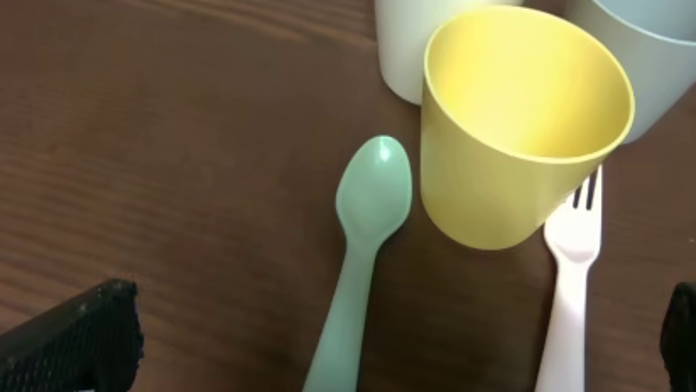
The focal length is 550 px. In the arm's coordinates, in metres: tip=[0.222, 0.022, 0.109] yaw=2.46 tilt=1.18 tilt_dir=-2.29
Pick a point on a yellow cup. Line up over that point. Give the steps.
Yellow cup: pixel (527, 105)
Going straight down, the gripper lands: below the image
Offset right in the image ≈ 0.069 m
Offset up in the image ≈ 0.129 m
Image right, in the arm's axes = (cos(yaw), sin(yaw)) = (cos(2.46), sin(2.46)) = (-0.777, 0.630)
Image up, in the arm's axes = (-sin(yaw), cos(yaw)) = (-0.630, -0.777)
Move = offset right * image right + offset up * image up = 0.069 * (-0.777, 0.630) + 0.129 * (-0.630, -0.777) = (-0.135, -0.057) m
New position = tip + move = (0.222, 0.022) + (-0.135, -0.057) = (0.087, -0.035) m
Length of the move = sqrt((-0.135)^2 + (-0.057)^2) = 0.147 m
Already lined up (within 0.02 m)? 0.147 >= 0.02, so no
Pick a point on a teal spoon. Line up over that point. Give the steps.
Teal spoon: pixel (377, 178)
Going straight down, the gripper lands: below the image
Offset right in the image ≈ 0.006 m
Offset up in the image ≈ 0.107 m
Image right, in the arm's axes = (cos(yaw), sin(yaw)) = (cos(2.46), sin(2.46)) = (-0.777, 0.630)
Image up, in the arm's axes = (-sin(yaw), cos(yaw)) = (-0.630, -0.777)
Move = offset right * image right + offset up * image up = 0.006 * (-0.777, 0.630) + 0.107 * (-0.630, -0.777) = (-0.072, -0.079) m
New position = tip + move = (0.222, 0.022) + (-0.072, -0.079) = (0.150, -0.057) m
Length of the move = sqrt((-0.072)^2 + (-0.079)^2) = 0.107 m
Already lined up (within 0.02 m)? 0.107 >= 0.02, so no
